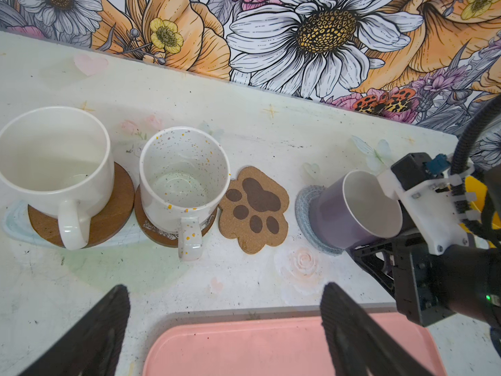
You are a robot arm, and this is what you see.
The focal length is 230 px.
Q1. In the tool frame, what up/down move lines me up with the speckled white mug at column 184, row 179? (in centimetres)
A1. 6.5 down

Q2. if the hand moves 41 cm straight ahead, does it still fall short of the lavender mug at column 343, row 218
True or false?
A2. false

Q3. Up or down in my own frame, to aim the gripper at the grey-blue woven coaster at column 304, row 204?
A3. down

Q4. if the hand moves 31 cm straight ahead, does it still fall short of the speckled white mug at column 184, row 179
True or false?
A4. false

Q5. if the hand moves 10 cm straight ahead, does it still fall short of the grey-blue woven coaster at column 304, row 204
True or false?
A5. true

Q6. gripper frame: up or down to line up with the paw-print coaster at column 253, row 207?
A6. down

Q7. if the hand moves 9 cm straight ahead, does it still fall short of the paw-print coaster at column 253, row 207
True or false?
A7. true

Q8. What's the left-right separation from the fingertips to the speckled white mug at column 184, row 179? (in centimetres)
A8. 5.5 to the left

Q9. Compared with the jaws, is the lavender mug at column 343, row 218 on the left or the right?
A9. right

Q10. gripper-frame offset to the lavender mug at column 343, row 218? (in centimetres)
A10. 15.0 to the right, 9.4 down, 16.8 forward

